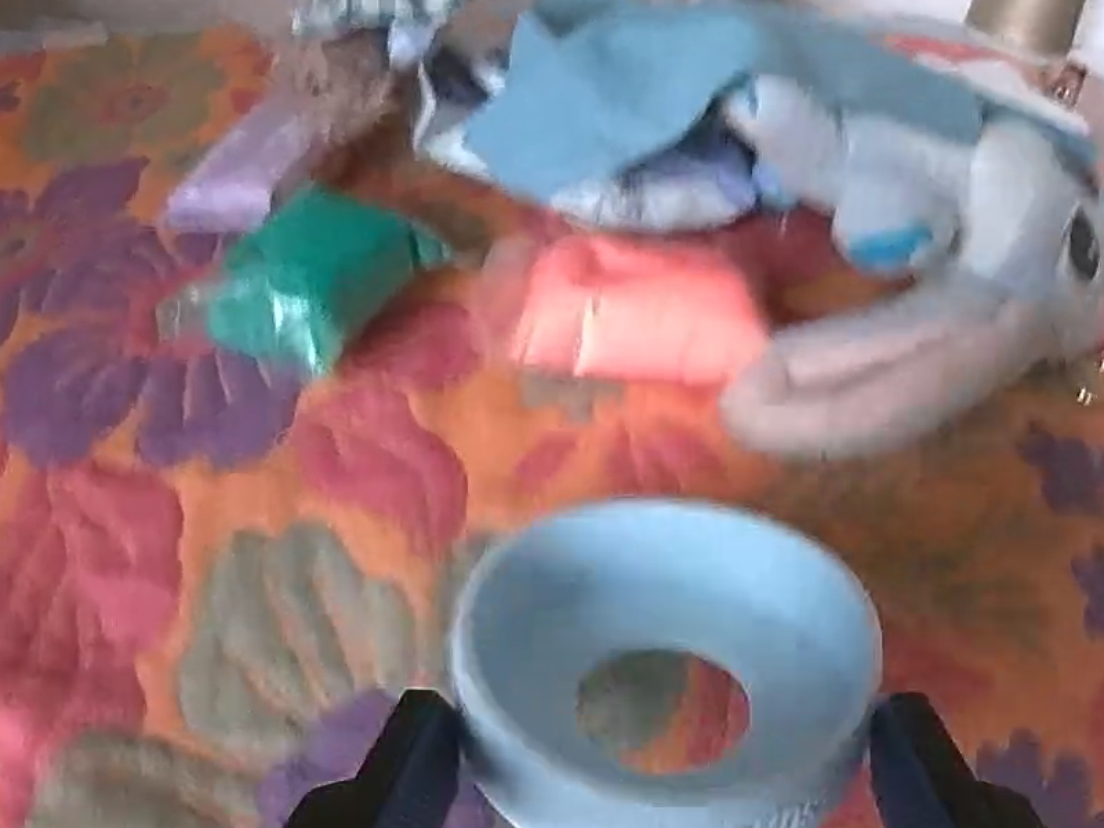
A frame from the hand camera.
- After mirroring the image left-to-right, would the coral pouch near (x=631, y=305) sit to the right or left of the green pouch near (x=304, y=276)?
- left
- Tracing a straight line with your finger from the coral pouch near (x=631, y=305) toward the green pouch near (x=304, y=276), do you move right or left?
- left
